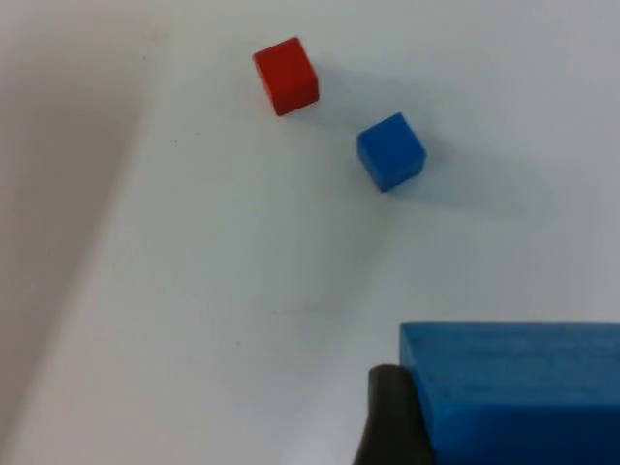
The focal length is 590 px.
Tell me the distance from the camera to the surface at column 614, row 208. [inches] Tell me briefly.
13.6 inches or so.
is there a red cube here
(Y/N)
Y
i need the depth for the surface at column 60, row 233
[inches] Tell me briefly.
Somewhere near 14.1 inches.
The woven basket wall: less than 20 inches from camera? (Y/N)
No woven basket wall in view, so I can't say.
